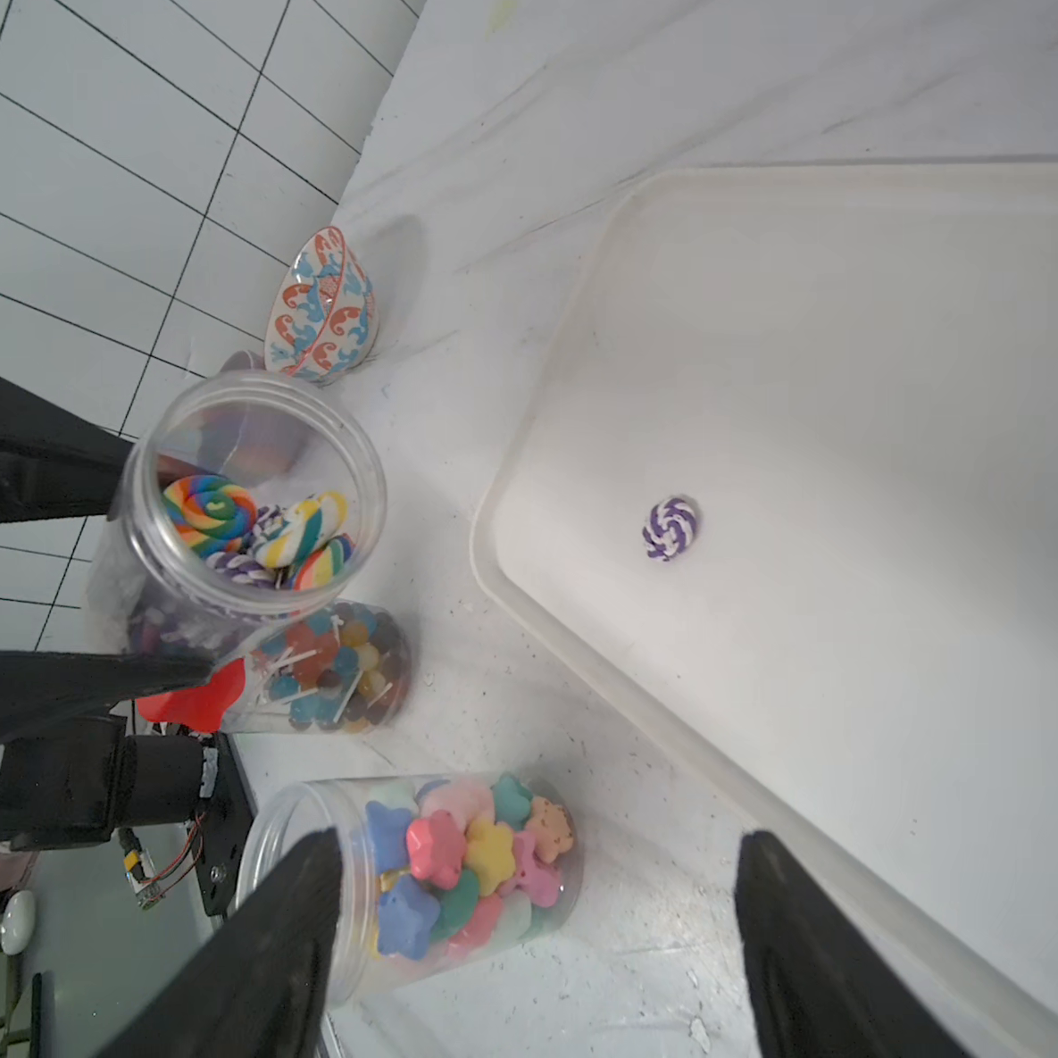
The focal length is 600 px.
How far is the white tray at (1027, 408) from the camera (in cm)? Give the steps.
Real span ≈ 25.6 cm
Opposite edges: (944, 165), (944, 998)
Span in the image = 998 - 165 = 833 px
Depth = focal length × real span / span in the image = 600 × 25.6 / 833 = 18.4 cm
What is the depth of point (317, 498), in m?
0.157
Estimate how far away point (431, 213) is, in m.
0.480
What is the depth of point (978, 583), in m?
0.186
